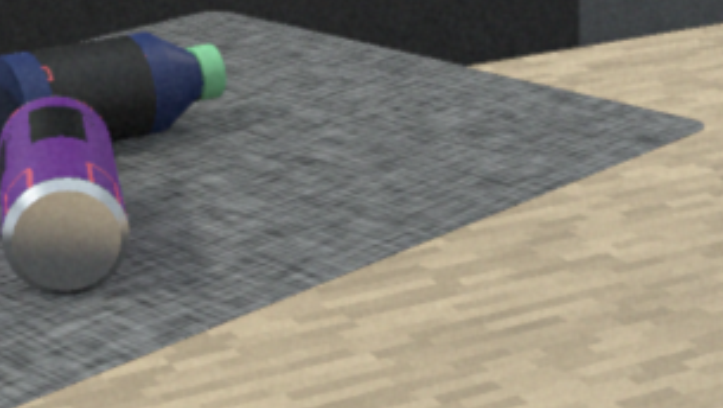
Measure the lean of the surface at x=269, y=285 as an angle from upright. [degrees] 90 degrees.
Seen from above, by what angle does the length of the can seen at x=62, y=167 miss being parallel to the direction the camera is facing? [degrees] 10 degrees.
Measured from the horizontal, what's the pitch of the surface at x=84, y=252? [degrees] 90 degrees.
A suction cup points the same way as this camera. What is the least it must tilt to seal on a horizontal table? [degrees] 70 degrees.
